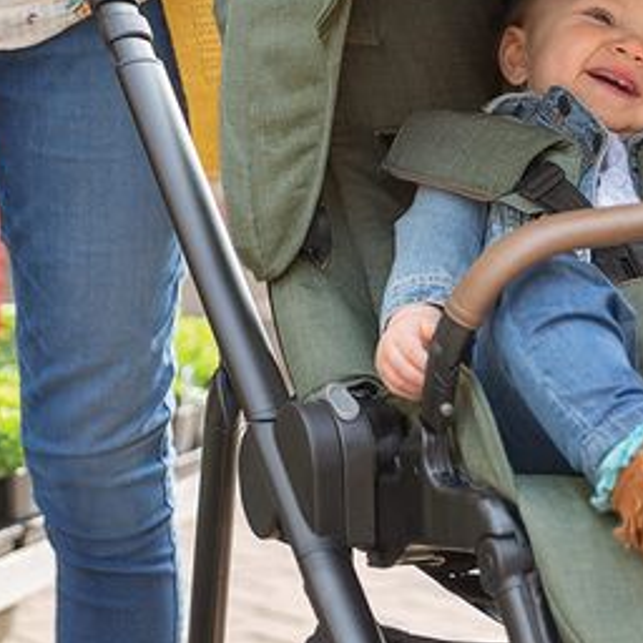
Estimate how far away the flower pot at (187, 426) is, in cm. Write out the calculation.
Opposite edges: (192, 400), (186, 452)
True size ≈ 9.6 cm
Size in the image = sqrt((192 - 186)^2 + (452 - 400)^2) = 52 px
Focal length ≈ 2630 px
Depth = focal length * true size / size in the image = 2630 * 9.6 / 52 = 485.5 cm
